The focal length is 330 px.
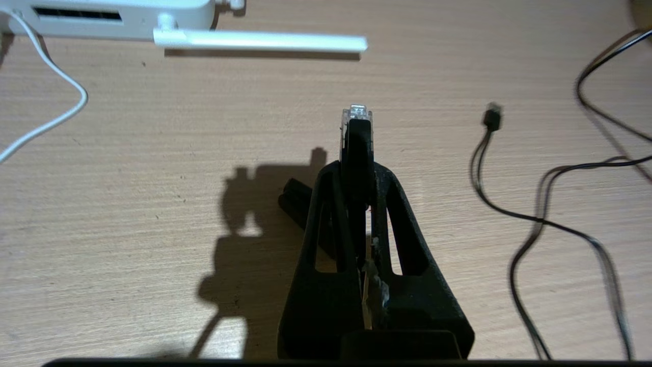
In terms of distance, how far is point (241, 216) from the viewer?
25.3 centimetres

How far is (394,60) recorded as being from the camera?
0.35 m

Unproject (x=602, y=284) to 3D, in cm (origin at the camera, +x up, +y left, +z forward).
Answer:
(-8.2, -23.4, 28.1)

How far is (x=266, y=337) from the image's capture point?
22.4 centimetres

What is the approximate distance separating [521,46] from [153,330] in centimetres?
47.5

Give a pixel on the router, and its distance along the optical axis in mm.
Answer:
(117,20), 263 mm

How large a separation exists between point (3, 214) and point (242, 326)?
190 millimetres

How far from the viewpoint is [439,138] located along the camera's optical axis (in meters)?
0.33

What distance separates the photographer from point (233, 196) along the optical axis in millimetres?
258

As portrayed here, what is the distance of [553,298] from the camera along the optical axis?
270mm

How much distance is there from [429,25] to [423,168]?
0.19 m

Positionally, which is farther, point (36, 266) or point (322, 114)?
point (322, 114)

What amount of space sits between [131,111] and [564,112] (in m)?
0.44

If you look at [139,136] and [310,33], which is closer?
[139,136]

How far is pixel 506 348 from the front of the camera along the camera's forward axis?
0.25 meters

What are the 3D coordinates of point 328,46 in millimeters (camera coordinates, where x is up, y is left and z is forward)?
(125, -1, 294)

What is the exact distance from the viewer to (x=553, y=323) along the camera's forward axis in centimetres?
26.1

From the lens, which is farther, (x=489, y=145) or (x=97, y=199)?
(x=489, y=145)
